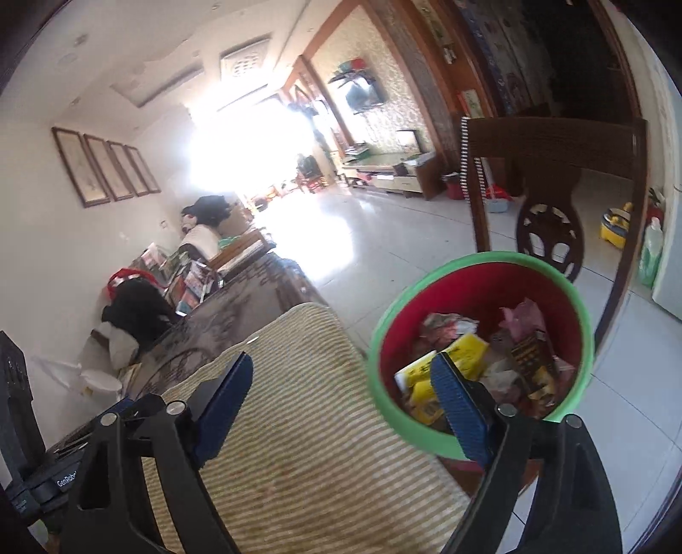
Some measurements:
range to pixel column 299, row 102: 417.2 cm.
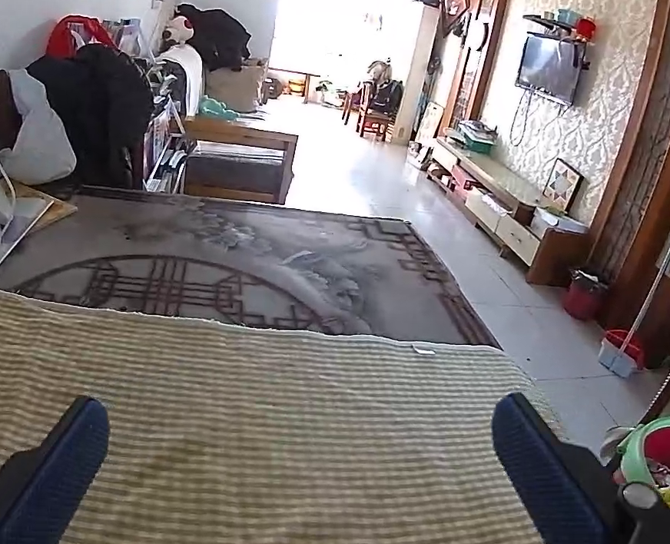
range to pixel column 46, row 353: 41.9 cm.
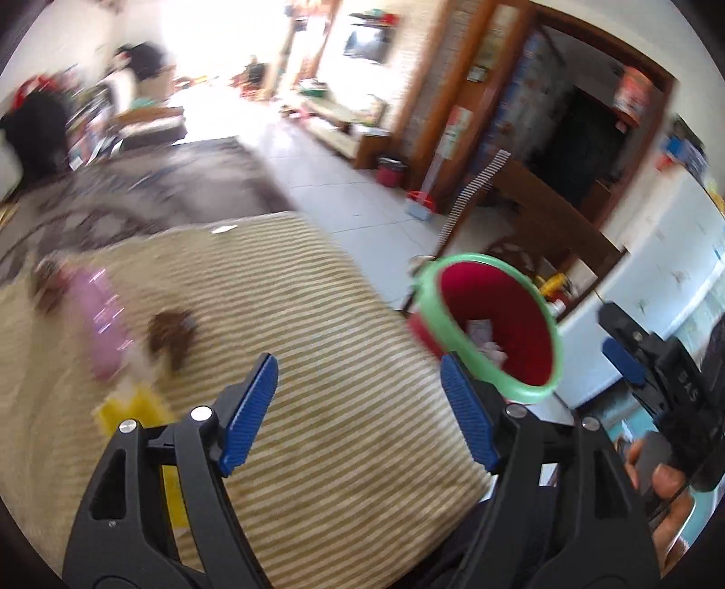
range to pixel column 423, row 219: 218.7 cm.
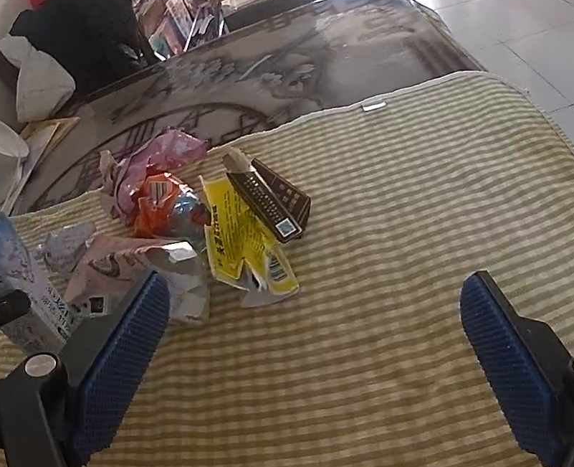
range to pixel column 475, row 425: 22.0 cm.
